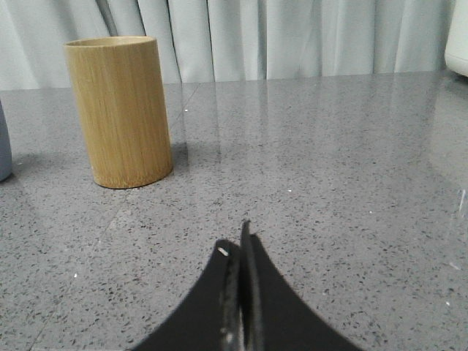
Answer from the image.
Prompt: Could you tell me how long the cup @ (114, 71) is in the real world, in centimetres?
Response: That's around 15.0 centimetres.

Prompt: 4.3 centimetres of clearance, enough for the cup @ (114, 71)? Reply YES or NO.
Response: NO

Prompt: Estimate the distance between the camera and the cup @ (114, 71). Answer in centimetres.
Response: The depth is 29.9 centimetres.

